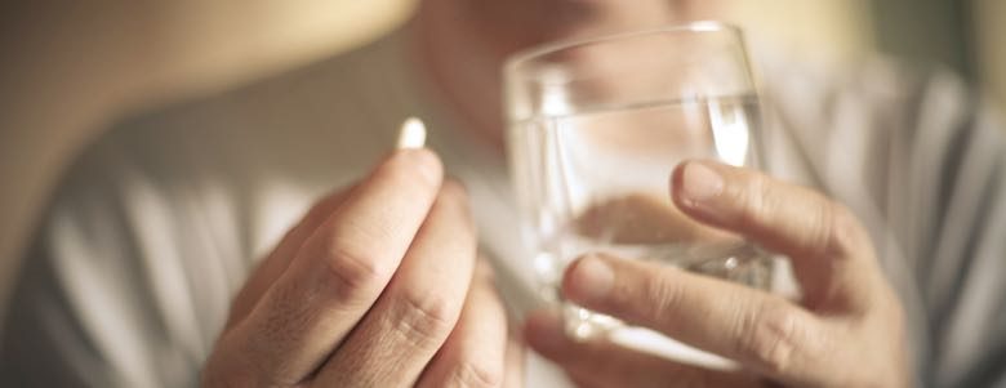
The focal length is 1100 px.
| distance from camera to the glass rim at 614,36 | 32.6 centimetres |
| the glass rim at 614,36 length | 7.2 centimetres |
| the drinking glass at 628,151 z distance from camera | 33.3 centimetres |
